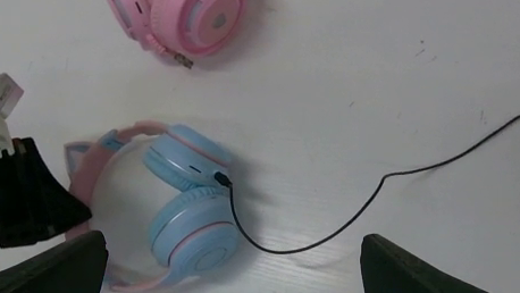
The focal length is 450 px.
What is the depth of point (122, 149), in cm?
51.9
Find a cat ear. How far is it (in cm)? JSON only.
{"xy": [75, 149], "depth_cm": 51.8}
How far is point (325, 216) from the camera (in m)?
0.421
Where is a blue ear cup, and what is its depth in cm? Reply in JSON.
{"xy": [186, 168], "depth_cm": 39.8}
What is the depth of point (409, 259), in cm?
11.6
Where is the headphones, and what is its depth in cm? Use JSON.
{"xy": [182, 17], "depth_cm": 43.0}
